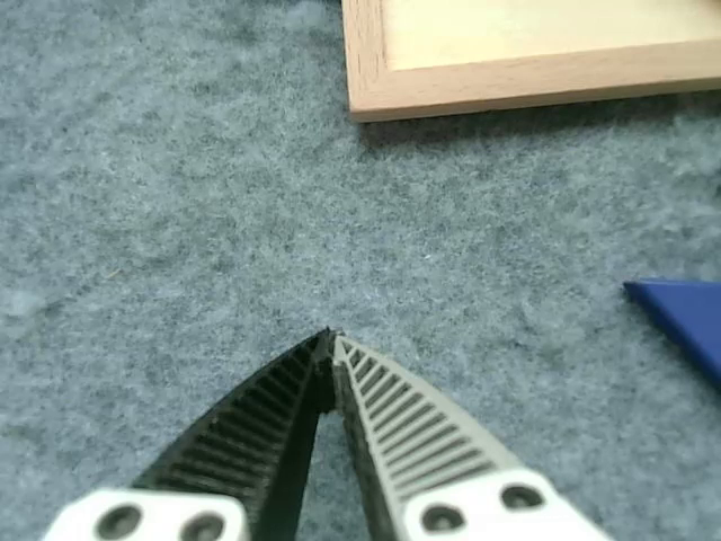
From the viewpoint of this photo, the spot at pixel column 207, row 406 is 0.133 m away.
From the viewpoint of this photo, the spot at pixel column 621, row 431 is 0.125 m away.
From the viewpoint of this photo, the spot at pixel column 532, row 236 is 0.129 m away.
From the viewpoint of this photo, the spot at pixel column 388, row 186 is 0.133 m away.
